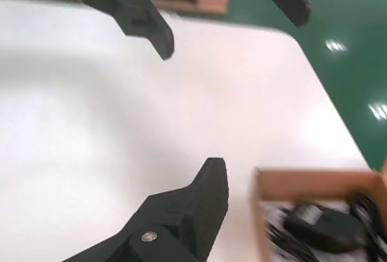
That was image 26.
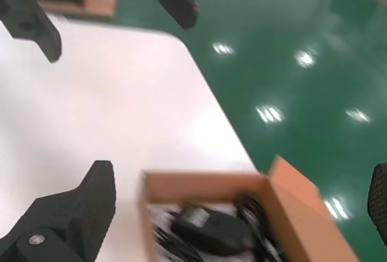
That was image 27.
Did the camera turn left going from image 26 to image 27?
no
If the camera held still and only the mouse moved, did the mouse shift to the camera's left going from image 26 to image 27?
yes
